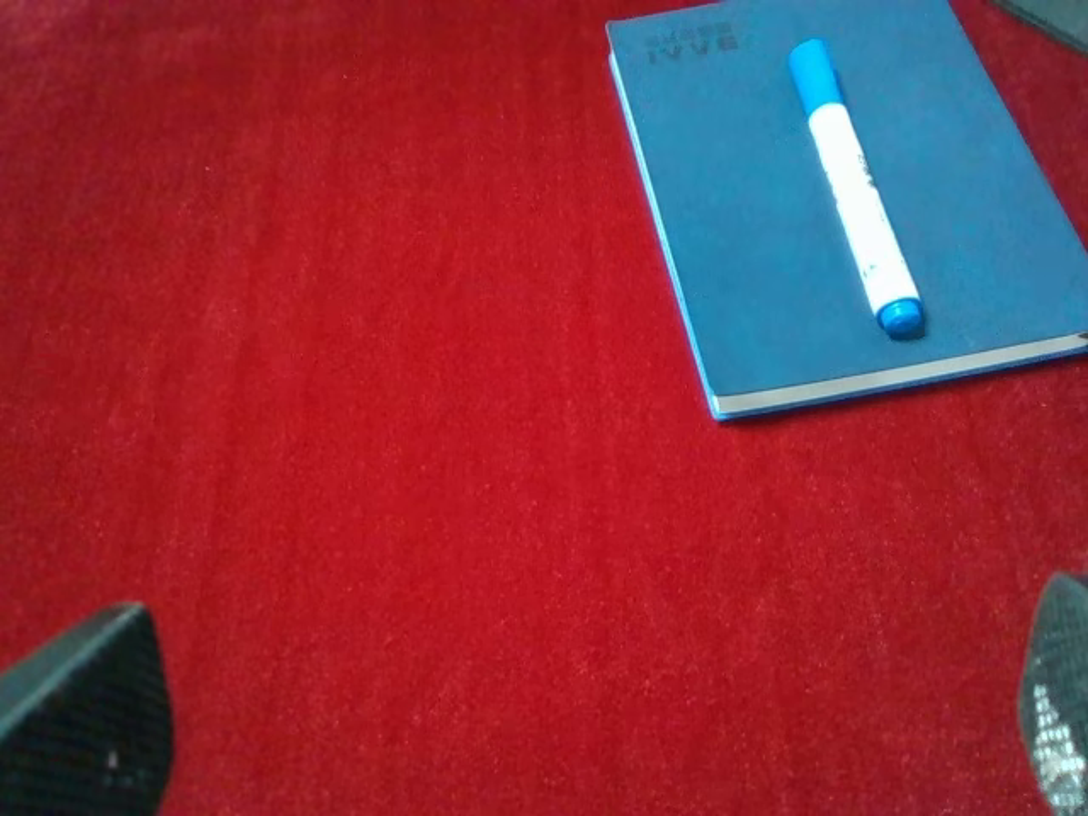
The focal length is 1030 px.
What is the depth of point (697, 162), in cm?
42.9
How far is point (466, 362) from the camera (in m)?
0.407
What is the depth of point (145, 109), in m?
0.487
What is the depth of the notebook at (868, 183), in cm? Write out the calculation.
Actual size ≈ 15.3 cm
Opposite edges: (657, 225), (1029, 152)
Size in pixels = √((1029 - 657)² + (225 - 152)²) = 379 px
Distance from the camera = focal length × actual size / size in pixels = 1030 × 15.3 / 379 = 41.6 cm
